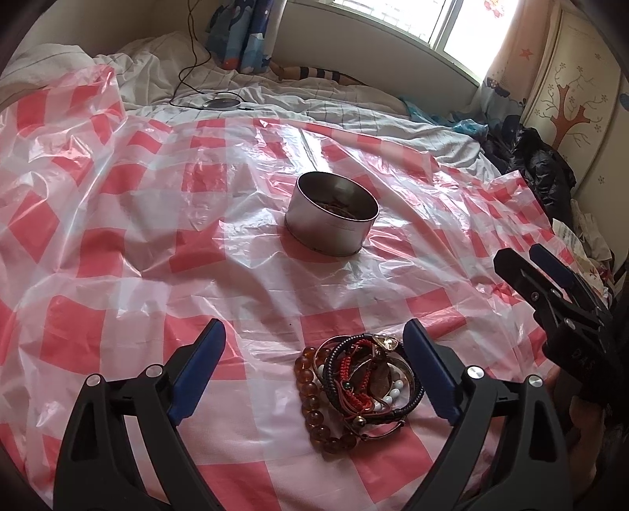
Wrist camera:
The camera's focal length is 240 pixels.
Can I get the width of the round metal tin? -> 8.8 centimeters
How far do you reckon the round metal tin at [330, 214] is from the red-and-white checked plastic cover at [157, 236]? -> 17.0 centimeters
